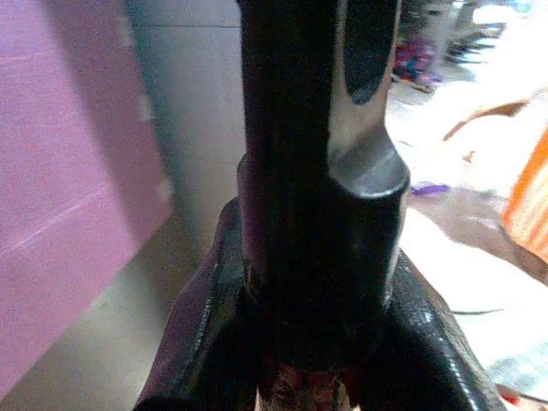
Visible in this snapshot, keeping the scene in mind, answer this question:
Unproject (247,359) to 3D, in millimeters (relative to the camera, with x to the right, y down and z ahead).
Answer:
(-5, 27, 61)

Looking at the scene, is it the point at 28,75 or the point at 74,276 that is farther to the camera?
the point at 74,276

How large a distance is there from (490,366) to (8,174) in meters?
1.03

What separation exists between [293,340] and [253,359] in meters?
0.01

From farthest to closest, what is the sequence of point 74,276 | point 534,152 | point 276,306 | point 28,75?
1. point 534,152
2. point 74,276
3. point 28,75
4. point 276,306

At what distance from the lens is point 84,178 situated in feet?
1.42

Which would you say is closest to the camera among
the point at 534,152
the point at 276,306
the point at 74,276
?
the point at 276,306

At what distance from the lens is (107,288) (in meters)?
0.50

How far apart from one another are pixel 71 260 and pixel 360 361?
45.3cm

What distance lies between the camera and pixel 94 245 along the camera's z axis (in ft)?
1.51

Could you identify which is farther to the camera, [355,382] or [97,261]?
[97,261]

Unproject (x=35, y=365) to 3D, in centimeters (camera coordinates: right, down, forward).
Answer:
(-27.6, 18.4, 39.8)

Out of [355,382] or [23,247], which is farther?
[23,247]

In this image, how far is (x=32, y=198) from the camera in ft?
1.21

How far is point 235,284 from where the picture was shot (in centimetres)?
6.3

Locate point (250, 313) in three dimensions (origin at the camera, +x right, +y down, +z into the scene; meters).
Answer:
(-0.005, 0.019, 0.062)

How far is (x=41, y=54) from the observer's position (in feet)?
1.19

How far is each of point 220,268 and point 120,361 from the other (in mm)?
602

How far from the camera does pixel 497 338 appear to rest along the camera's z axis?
904mm

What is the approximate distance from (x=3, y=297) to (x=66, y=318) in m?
0.09

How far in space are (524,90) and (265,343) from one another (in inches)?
51.28

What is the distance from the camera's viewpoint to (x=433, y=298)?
0.06 metres

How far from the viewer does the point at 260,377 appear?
2.68 inches
